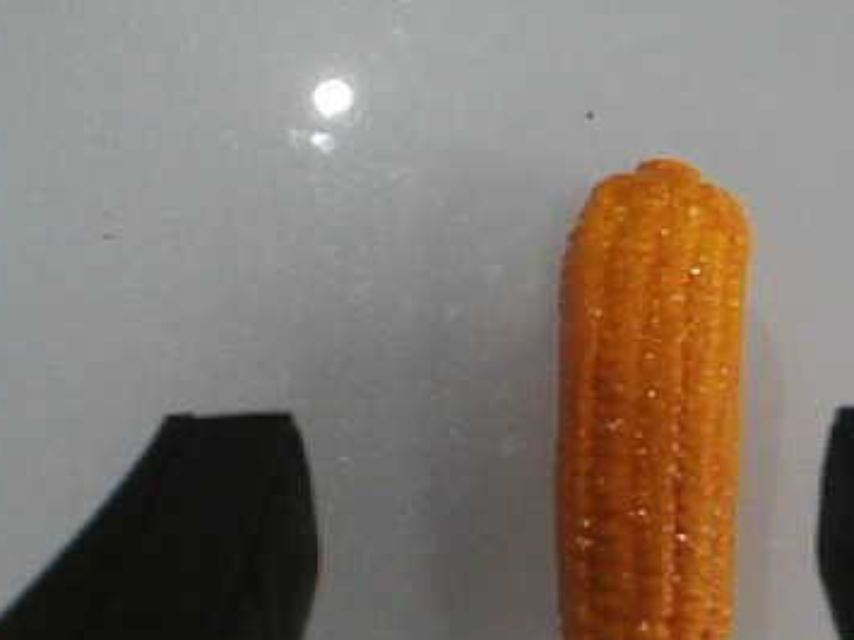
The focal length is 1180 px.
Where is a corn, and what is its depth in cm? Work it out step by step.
Position in the image: (655, 265)
Edges: (556, 462), (736, 470)
Span in pixels = √((736 − 556)² + (470 − 462)²) = 180 px
Real span ≈ 4.0 cm
Depth = focal length × real span / span in pixels = 1180 × 4.0 / 180 = 26.2 cm
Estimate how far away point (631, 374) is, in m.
0.267
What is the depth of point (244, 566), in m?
0.091
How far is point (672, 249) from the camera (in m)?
0.279
